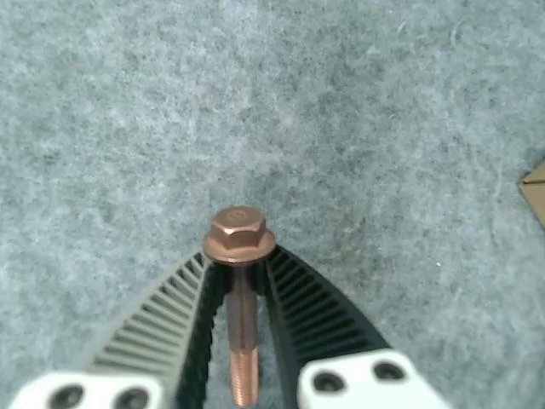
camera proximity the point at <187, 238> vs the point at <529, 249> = point at <187, 238>
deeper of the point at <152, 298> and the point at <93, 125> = point at <93, 125>
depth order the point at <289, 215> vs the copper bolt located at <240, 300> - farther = point at <289, 215>
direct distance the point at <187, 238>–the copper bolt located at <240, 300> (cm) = 4
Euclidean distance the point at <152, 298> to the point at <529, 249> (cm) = 18
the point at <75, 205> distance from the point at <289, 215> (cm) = 8
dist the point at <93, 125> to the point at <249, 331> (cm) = 9
